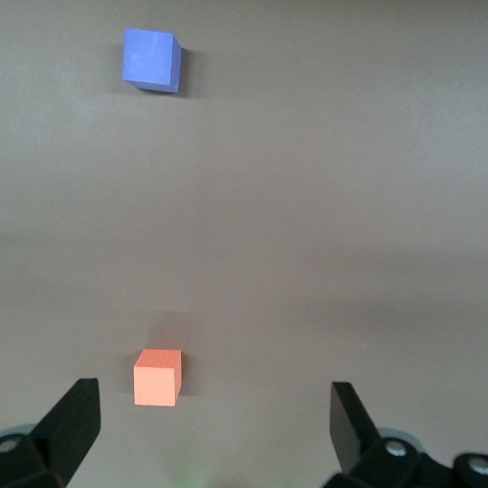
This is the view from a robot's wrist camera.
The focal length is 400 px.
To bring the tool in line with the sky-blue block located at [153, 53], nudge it left.
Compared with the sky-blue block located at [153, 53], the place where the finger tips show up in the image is lower.
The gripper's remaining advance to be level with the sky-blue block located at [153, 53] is 351 mm.
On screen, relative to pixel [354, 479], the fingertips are higher.
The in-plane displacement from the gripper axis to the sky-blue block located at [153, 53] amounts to 99 mm to the left and 258 mm up.
